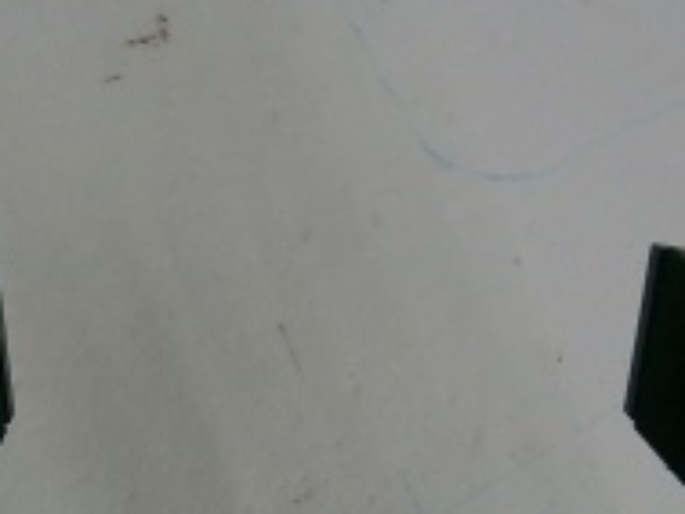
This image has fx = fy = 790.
<question>How long would a straight line from the point at (12, 5) to the point at (447, 323) be in centimetres?</question>
<answer>15.4</answer>
<question>What distance separates the point at (411, 479) from the camera in centimetres?</question>
<answer>22.0</answer>
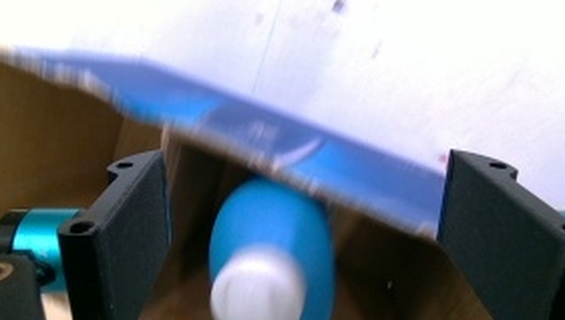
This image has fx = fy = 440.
<question>How long would a straight line from the point at (429, 65) to the point at (119, 11) be in centimetres?</question>
<answer>23.6</answer>
<question>What distance separates the point at (97, 99) from the camera in centimetres?</question>
<answer>30.5</answer>
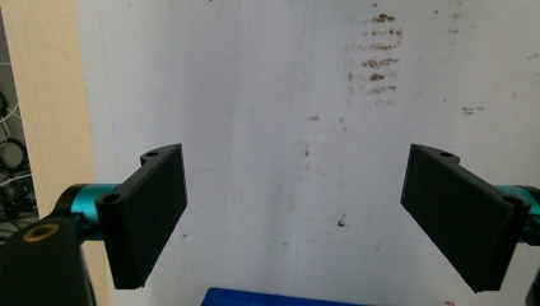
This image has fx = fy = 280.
<question>How long would a straight line from the point at (442, 91) to the point at (120, 176) be in centimetres?</question>
<answer>30.3</answer>
<question>What distance separates the point at (57, 72) from the camera in centimetres?</question>
<answer>27.4</answer>
